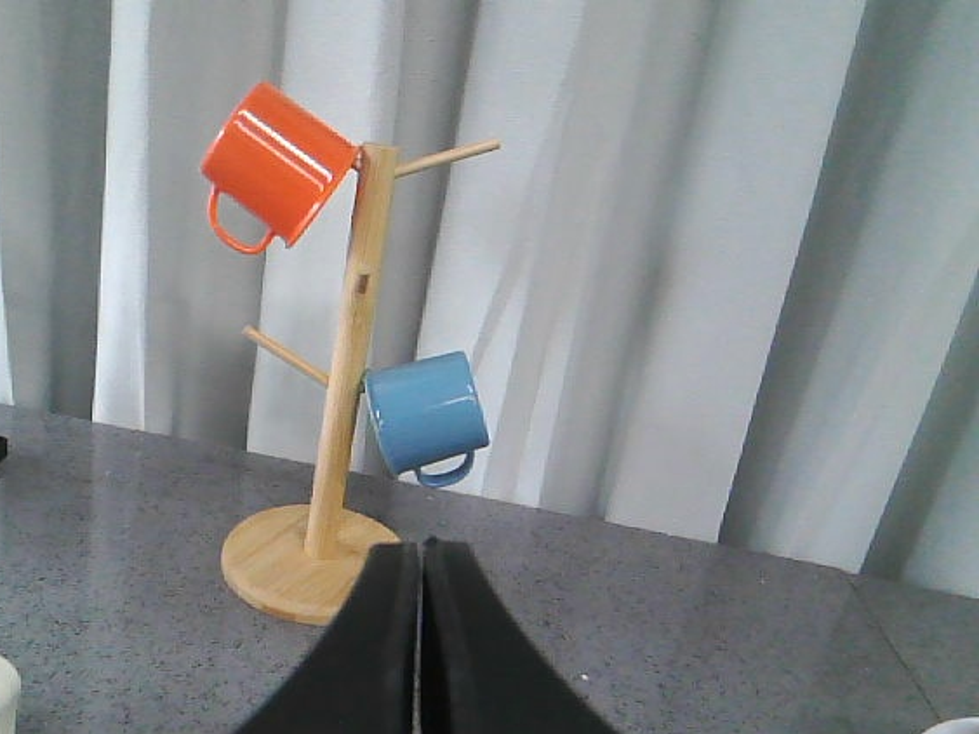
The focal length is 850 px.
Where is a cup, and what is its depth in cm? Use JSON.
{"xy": [273, 157], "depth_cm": 46.9}
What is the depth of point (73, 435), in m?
0.71
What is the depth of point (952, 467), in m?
0.71
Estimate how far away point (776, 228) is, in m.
0.62
